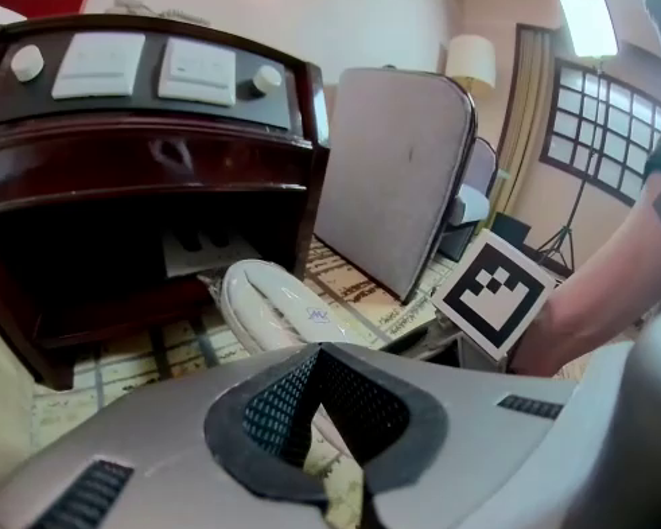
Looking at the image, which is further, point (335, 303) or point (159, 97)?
point (335, 303)

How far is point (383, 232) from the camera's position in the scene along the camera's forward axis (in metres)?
0.62

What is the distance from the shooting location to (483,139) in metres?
0.76

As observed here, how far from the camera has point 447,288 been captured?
0.441 ft

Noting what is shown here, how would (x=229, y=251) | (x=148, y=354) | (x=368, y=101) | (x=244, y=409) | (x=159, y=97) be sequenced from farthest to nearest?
(x=368, y=101), (x=229, y=251), (x=148, y=354), (x=159, y=97), (x=244, y=409)

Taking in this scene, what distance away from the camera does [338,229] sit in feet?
2.52

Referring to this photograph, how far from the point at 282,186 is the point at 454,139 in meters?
0.43

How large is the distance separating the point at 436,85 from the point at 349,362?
62.7 cm

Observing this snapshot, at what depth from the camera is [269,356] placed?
9.8 cm

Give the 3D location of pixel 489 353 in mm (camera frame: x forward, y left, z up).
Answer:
(113, -104, -61)

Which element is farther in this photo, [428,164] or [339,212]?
[339,212]

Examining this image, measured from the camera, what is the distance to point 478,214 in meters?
0.70

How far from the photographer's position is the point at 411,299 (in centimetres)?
61.6

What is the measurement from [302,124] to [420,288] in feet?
2.18

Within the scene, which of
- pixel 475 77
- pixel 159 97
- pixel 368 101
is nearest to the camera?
pixel 159 97

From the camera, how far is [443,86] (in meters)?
0.36

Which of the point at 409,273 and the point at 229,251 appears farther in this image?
the point at 409,273

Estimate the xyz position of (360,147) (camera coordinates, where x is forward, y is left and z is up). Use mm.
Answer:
(607, -102, 386)

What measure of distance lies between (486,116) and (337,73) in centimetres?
160.2

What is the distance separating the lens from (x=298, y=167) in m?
0.28

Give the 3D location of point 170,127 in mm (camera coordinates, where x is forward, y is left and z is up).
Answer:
(143, 161, 135)

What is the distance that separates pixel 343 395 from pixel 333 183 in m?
0.75

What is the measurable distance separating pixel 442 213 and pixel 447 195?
0.150 feet
